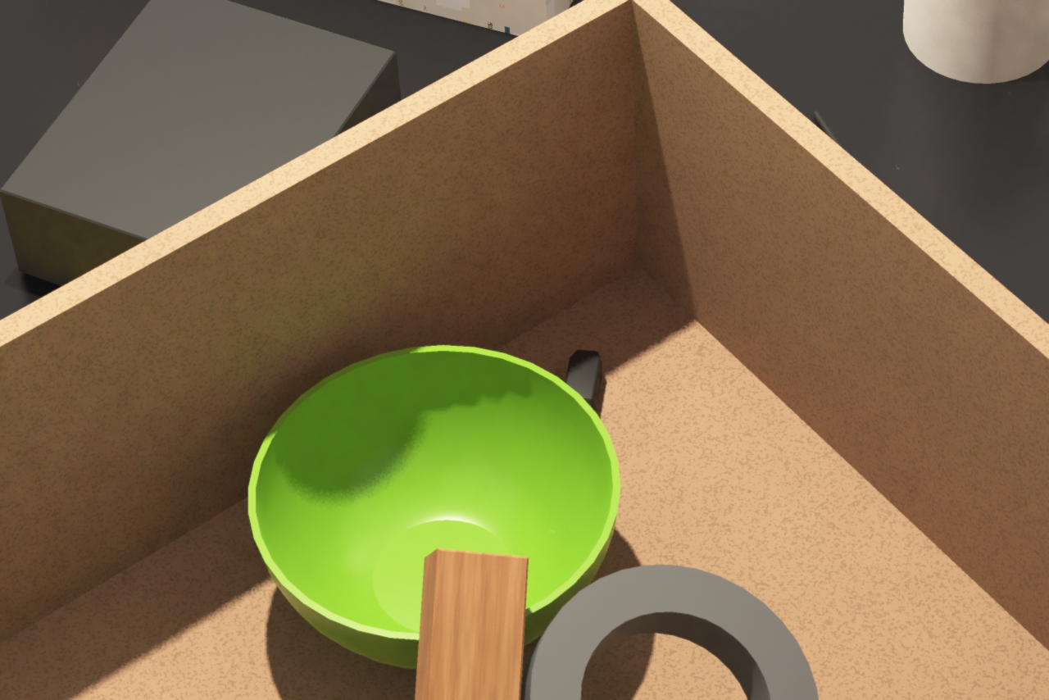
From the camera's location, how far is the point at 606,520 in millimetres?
1263

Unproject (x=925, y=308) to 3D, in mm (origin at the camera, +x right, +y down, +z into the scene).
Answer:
(158, -16, 1213)

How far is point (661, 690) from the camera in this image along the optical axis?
1265 mm

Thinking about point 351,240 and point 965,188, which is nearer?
point 351,240

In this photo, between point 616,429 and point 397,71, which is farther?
point 397,71

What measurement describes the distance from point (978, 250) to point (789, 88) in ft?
0.447

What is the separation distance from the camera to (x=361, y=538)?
1315 millimetres

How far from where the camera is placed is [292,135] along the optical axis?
1.408 m

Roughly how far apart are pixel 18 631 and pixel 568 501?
9.36 inches

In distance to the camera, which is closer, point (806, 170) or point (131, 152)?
point (806, 170)

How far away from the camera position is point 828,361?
4.284 ft

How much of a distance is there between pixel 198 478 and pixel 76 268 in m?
0.152

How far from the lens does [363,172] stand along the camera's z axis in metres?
1.253

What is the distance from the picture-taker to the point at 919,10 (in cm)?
148.0

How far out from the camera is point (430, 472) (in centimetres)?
132.8

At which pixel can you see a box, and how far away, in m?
[183, 127], 1.415 m

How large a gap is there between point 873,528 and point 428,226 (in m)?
0.229

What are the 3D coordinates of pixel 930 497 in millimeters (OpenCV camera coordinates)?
(170, 61, 1289)
